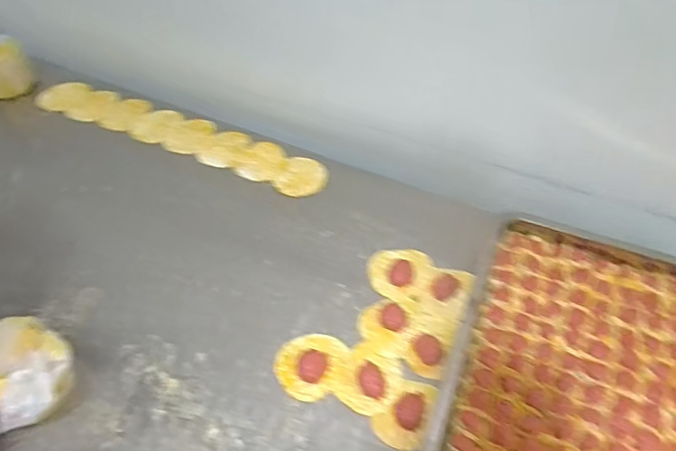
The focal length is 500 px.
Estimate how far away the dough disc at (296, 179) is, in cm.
79.1
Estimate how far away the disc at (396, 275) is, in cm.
67.9
